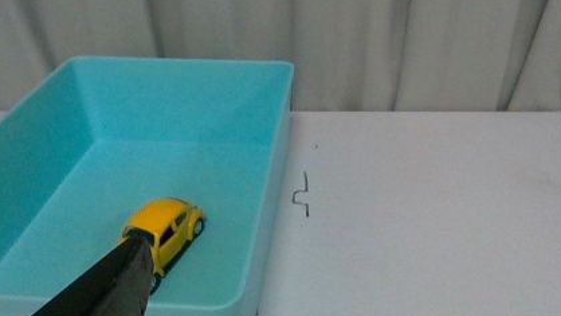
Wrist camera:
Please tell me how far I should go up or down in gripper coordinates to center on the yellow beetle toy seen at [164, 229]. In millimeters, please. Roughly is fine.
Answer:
down by 198 millimeters
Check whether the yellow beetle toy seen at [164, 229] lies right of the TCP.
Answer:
no
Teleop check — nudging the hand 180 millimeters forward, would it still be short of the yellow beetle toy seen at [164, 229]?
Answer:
yes
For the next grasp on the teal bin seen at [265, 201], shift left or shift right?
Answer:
left
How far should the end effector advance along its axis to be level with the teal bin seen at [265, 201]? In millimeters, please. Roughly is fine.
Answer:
218 millimeters
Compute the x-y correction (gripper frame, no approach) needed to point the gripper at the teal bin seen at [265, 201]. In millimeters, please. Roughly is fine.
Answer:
left by 39 millimeters, down by 160 millimeters
